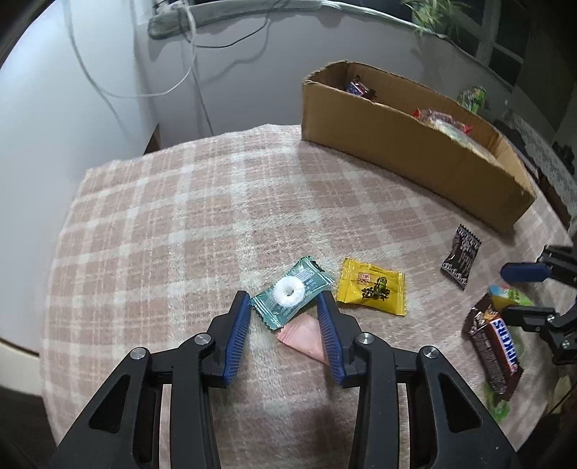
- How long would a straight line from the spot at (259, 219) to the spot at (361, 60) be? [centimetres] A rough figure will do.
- 64 centimeters.
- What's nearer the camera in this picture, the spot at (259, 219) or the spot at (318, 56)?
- The spot at (259, 219).
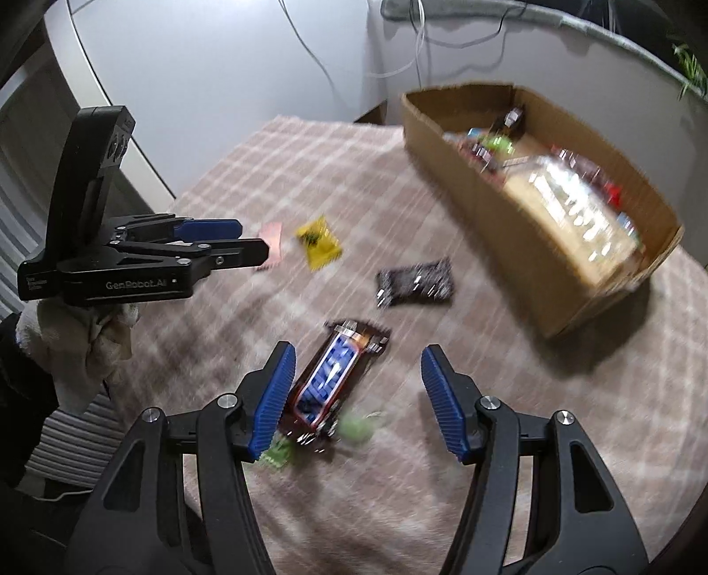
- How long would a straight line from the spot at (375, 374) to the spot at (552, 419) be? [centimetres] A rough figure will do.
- 10 centimeters.
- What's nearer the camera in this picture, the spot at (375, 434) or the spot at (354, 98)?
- The spot at (375, 434).
